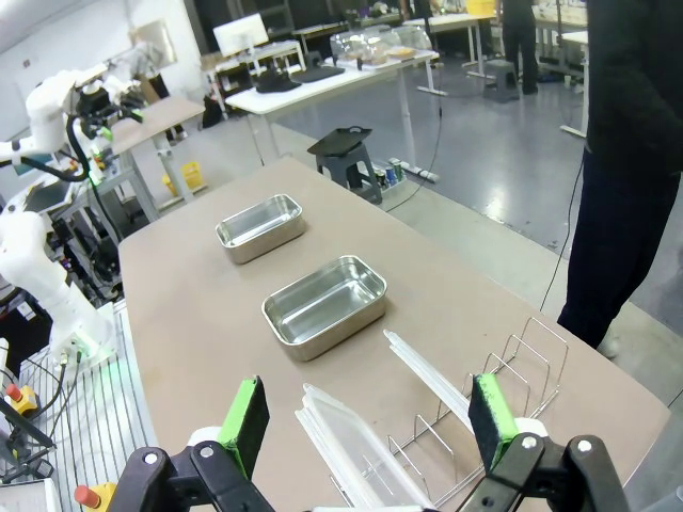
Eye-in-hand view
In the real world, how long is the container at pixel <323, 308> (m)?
0.190 m
